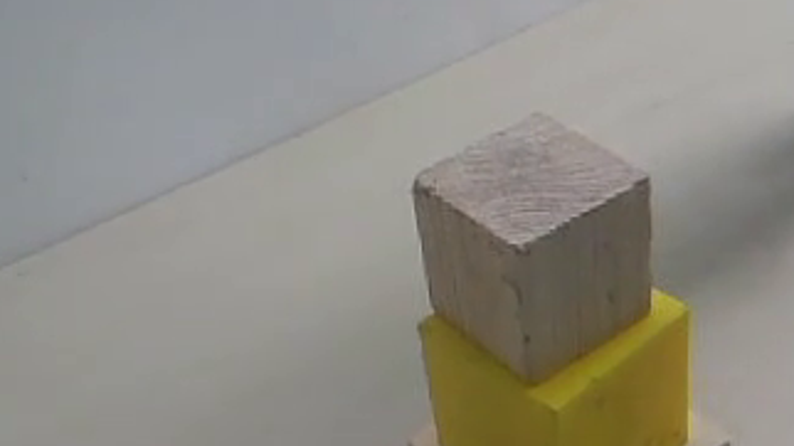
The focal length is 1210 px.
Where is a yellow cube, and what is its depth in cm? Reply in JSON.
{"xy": [565, 444], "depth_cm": 35.2}
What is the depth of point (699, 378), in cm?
54.9
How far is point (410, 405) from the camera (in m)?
0.553
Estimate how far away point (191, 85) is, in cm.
68.5
